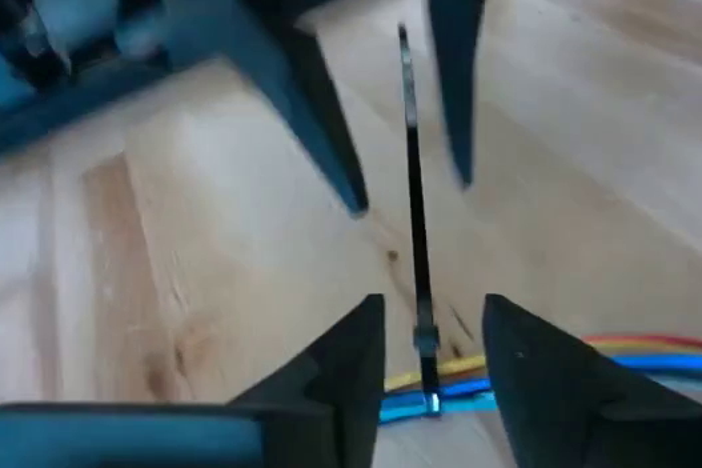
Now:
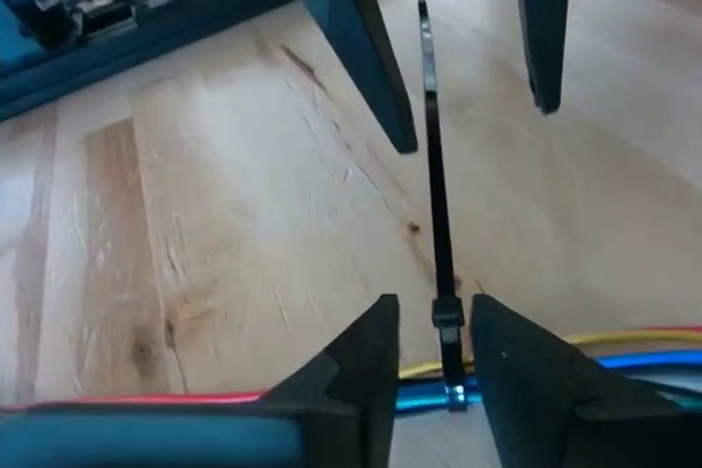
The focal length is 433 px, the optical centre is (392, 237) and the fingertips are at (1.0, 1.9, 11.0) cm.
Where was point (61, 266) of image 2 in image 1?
[72, 301]
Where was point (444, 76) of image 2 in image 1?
[423, 109]
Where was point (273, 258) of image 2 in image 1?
[268, 288]
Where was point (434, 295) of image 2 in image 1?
[414, 320]
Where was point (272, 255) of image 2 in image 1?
[267, 285]
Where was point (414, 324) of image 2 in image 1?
[397, 342]
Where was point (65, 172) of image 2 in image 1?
[67, 211]
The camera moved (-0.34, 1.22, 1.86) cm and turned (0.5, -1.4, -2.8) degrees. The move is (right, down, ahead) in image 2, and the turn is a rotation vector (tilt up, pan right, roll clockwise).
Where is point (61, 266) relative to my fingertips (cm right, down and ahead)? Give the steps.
Same point in image 1: (72, 301)
Lens distortion: small
Corrected for the turn = (72, 301) rotated by (-0.5, 1.4, 2.8) degrees = (85, 289)
Parallax in x = 85 - 61 = 24 px
Pixels from centre = 85 - 392 = -307 px
Depth = (focal length × move right - pixels from centre × move ahead) / parallax = (433 × (-0.34) - (-307) × 1.86) / 24 = (-147.22 - (-571.02)) / 24 = 423.8 / 24 = 17.7 cm
Right of the camera ≈ -13.7 cm
Down from the camera ≈ 1.2 cm
Offset = (right, down, depth) - fingertips = (-13.7, 1.2, 17.7) - (1.0, 1.9, 11.0) = (-14.7, -0.7, 6.7) cm
If I closed now, would that point be between the fingertips? no
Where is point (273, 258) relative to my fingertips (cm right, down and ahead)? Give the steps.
Same point in image 1: (268, 288)
Lens distortion: small
Corrected for the turn = (268, 288) rotated by (-0.5, 1.4, 2.8) degrees = (277, 286)
Parallax in y = 286 - 258 = 28 px
Pixels from centre = 286 - 237 = 49 px
Depth = (focal length × move down - pixels from centre × move ahead) / parallax = (433 × 1.22 - 49 × 1.86) / 28 = (528.26 - 91.14) / 28 = 437.12 / 28 = 15.6 cm
Right of the camera = (x - centre x) × depth / focal length = (273 - 392) × 15.6 / 433 = -4.3 cm
Down from the camera = (y - centre y) × depth / focal length = (258 - 237) × 15.6 / 433 = 0.8 cm
Offset = (right, down, depth) - fingertips = (-4.3, 0.8, 15.6) - (1.0, 1.9, 11.0) = (-5.3, -1.1, 4.6) cm
If I closed now, would that point be between the fingertips? no
